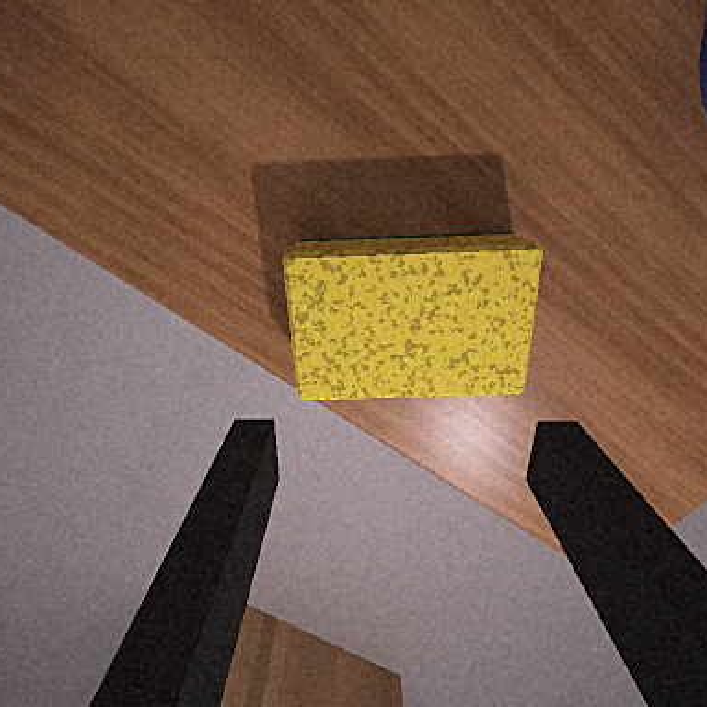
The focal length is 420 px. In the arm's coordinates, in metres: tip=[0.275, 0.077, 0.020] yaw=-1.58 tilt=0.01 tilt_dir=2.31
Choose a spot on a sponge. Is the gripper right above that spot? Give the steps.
Sponge: at (411, 313)
Spot straight below the gripper: (386, 325)
Offset right in the image ≈ 0.010 m
Offset up in the image ≈ 0.005 m
Image right, in the arm's axes = (cos(yaw), sin(yaw)) = (cos(-1.58), sin(-1.58)) = (-0.009, -1.000)
Image up, in the arm's axes = (-sin(yaw), cos(yaw)) = (1.000, -0.009)
Move = offset right × image right + offset up × image up = 0.010 × (-0.009, -1.000) + 0.005 × (1.000, -0.009) = (0.005, -0.010) m
Target = tip + move = (0.275, 0.077) + (0.005, -0.010) = (0.280, 0.067) m
Distance to move = √(0.005² + (-0.010)²) = 0.011 m
Lined up (within 0.02 m)? 0.011 < 0.02, so yes
